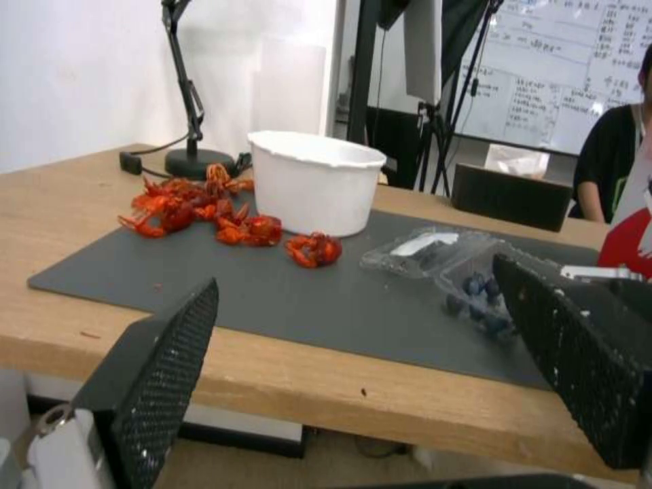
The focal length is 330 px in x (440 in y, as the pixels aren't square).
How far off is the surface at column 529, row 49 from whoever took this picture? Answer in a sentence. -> The distance between the lens and the surface at column 529, row 49 is 91.1 inches.
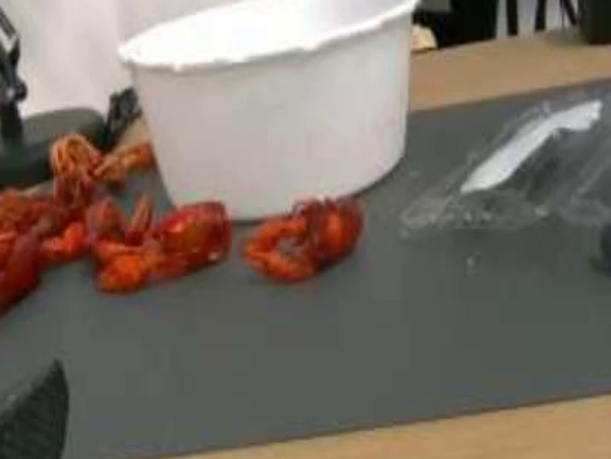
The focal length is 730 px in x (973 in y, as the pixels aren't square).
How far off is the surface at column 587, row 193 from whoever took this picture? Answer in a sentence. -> The distance between the lens and the surface at column 587, row 193 is 14.9 inches.
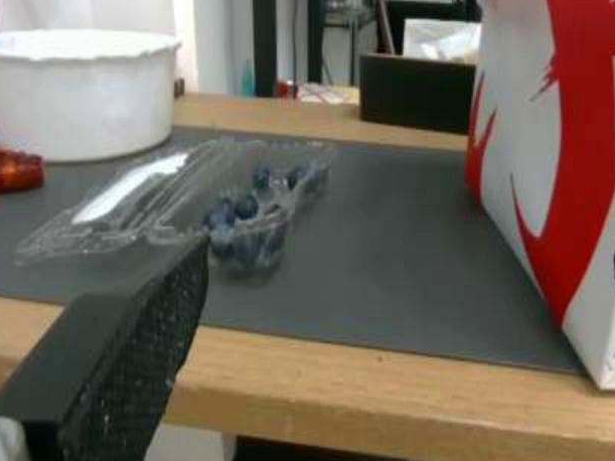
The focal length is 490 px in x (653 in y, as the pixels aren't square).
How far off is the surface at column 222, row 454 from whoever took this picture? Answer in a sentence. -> The distance between the lens and the surface at column 222, row 454 is 46.8 inches.
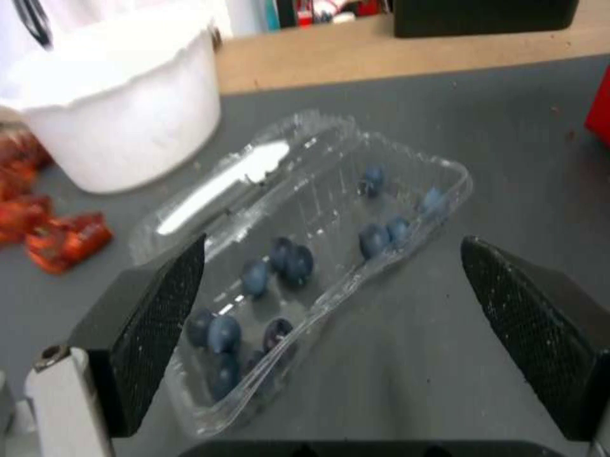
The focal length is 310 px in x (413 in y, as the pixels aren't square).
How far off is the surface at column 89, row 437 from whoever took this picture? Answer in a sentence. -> The distance between the lens and the surface at column 89, row 437 is 2.3 inches.
